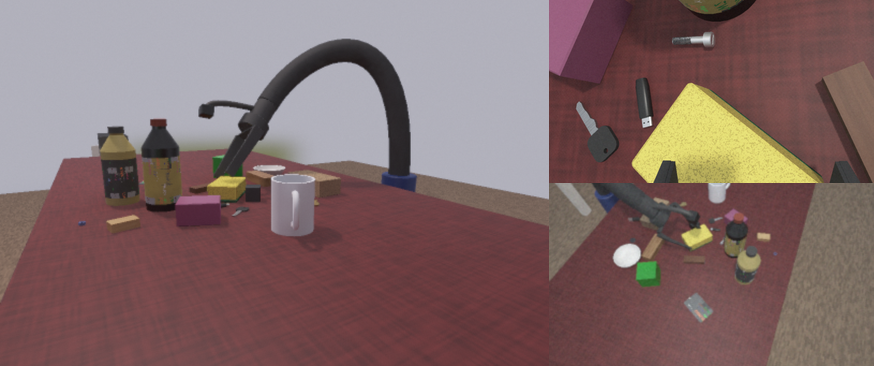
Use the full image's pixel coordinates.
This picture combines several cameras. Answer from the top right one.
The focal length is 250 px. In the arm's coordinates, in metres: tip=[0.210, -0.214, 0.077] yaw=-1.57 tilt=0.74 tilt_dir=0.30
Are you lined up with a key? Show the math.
Key: at (598, 136)
Spot straight below the gripper: (756, 173)
Gap right in the image ≈ -0.132 m
Gap up in the image ≈ 0.015 m
Image right, in the arm's axes = (cos(yaw), sin(yaw)) = (cos(-1.57), sin(-1.57)) = (0.001, -1.000)
Image up, in the arm's axes = (-sin(yaw), cos(yaw)) = (1.000, 0.001)
Move = gap right × image right + gap up × image up = -0.132 × (0.001, -1.000) + 0.015 × (1.000, 0.001) = (0.015, 0.132) m
Target = tip + move = (0.210, -0.214) + (0.015, 0.132) = (0.225, -0.082) m
Distance to move = √(0.015² + 0.132²) = 0.133 m
Lined up (within 0.02 m)? 0.133 ≥ 0.02, so no
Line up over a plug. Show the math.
Plug: at (644, 102)
Spot straight below the gripper: (756, 173)
Gap right in the image ≈ -0.089 m
Gap up in the image ≈ 0.041 m
Image right, in the arm's axes = (cos(yaw), sin(yaw)) = (cos(-1.57), sin(-1.57)) = (0.001, -1.000)
Image up, in the arm's axes = (-sin(yaw), cos(yaw)) = (1.000, 0.001)
Move = gap right × image right + gap up × image up = -0.089 × (0.001, -1.000) + 0.041 × (1.000, 0.001) = (0.041, 0.089) m
Target = tip + move = (0.210, -0.214) + (0.041, 0.089) = (0.251, -0.125) m
Distance to move = √(0.041² + 0.089²) = 0.098 m
Lined up before moving (within 0.02 m)? 0.098 ≥ 0.02, so no
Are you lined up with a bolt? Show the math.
Bolt: at (704, 39)
Spot straight below the gripper: (756, 173)
Gap right in the image ≈ -0.040 m
Gap up in the image ≈ 0.084 m
Image right, in the arm's axes = (cos(yaw), sin(yaw)) = (cos(-1.57), sin(-1.57)) = (0.001, -1.000)
Image up, in the arm's axes = (-sin(yaw), cos(yaw)) = (1.000, 0.001)
Move = gap right × image right + gap up × image up = -0.040 × (0.001, -1.000) + 0.084 × (1.000, 0.001) = (0.084, 0.040) m
Target = tip + move = (0.210, -0.214) + (0.084, 0.040) = (0.294, -0.174) m
Distance to move = √(0.084² + 0.040²) = 0.093 m
Lined up (within 0.02 m)? 0.093 ≥ 0.02, so no
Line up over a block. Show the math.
Block: at (871, 127)
Spot straight below the gripper: (756, 173)
Gap right in the image ≈ 0.062 m
Gap up in the image ≈ 0.023 m
Image right, in the arm's axes = (cos(yaw), sin(yaw)) = (cos(-1.57), sin(-1.57)) = (0.001, -1.000)
Image up, in the arm's axes = (-sin(yaw), cos(yaw)) = (1.000, 0.001)
Move = gap right × image right + gap up × image up = 0.062 × (0.001, -1.000) + 0.023 × (1.000, 0.001) = (0.023, -0.062) m
Target = tip + move = (0.210, -0.214) + (0.023, -0.062) = (0.233, -0.276) m
Distance to move = √(0.023² + (-0.062)²) = 0.066 m
Lined up before moving (within 0.02 m)? 0.066 ≥ 0.02, so no
